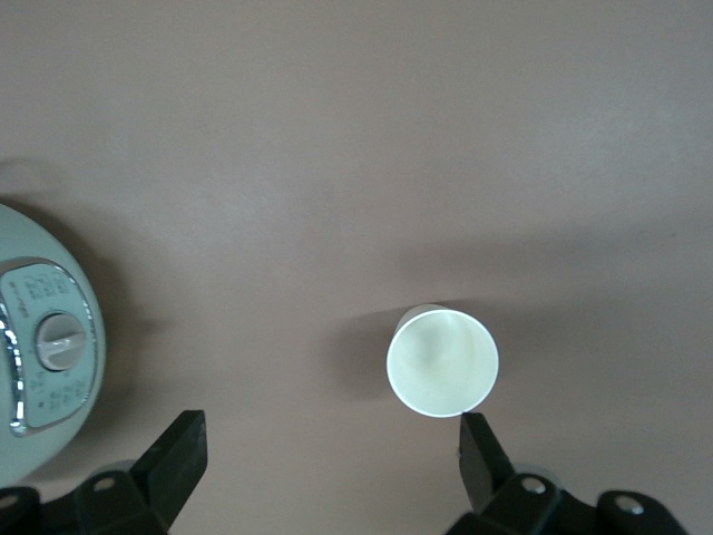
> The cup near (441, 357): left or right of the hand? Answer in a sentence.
Relative to my fingers, the cup near (441, 357) is on my right.
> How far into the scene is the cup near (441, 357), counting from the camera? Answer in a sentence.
The camera is separated from the cup near (441, 357) by 37.8 centimeters.
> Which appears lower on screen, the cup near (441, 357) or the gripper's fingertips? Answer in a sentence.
In the photo, the gripper's fingertips appear lower than the cup near (441, 357).
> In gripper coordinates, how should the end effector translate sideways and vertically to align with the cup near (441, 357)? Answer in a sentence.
The sideways and vertical offset from the gripper's axis to the cup near (441, 357) is 8.1 centimeters to the right and 3.1 centimeters down.
